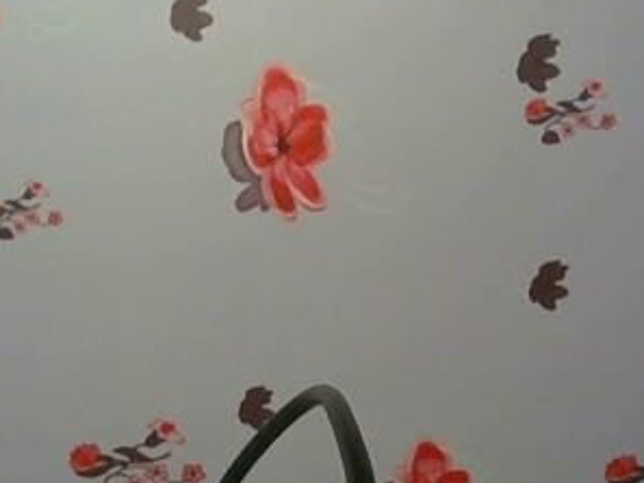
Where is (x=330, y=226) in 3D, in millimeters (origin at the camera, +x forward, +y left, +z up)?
(691, -7, 11)

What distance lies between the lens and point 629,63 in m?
0.654

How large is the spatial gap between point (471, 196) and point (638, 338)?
0.190 metres

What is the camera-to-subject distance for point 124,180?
0.687m

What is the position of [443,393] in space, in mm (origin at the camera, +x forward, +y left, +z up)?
(720, -105, -132)

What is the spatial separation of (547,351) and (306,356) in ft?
0.669

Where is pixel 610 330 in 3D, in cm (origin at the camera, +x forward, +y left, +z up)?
(70.1, -24.2, -7.5)

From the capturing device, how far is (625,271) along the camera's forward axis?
69.0 cm

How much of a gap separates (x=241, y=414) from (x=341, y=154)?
0.793 ft

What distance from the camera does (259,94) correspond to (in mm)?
669

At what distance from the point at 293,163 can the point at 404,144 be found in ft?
0.290

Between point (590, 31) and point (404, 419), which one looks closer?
point (590, 31)

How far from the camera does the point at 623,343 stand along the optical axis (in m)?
0.703

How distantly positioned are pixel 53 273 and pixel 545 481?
1.522ft

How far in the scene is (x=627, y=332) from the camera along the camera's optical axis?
2.301ft

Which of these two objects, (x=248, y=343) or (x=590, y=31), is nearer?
(x=590, y=31)

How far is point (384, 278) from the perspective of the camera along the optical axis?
0.698 meters

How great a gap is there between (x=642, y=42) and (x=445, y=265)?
0.741 feet

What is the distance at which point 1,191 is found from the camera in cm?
69.3

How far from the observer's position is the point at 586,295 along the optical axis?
2.281 ft

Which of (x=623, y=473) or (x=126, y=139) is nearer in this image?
(x=126, y=139)
